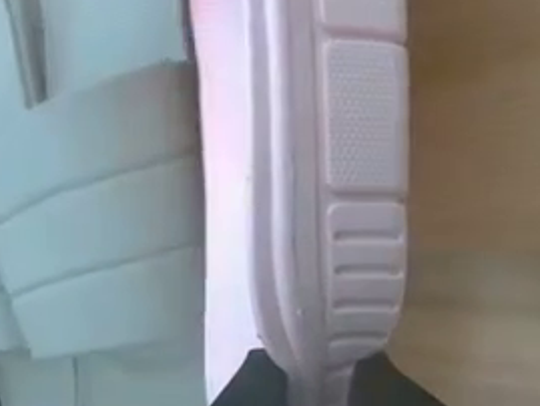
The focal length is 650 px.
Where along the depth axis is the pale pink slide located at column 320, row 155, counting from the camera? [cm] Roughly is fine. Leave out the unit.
10
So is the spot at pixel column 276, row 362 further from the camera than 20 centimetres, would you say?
No
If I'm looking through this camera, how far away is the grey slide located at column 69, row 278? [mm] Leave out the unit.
196
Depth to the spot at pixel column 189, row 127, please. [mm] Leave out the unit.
187
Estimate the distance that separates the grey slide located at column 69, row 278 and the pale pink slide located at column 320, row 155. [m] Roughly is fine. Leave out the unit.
0.12
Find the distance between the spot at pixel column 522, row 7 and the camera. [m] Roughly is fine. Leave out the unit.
0.16
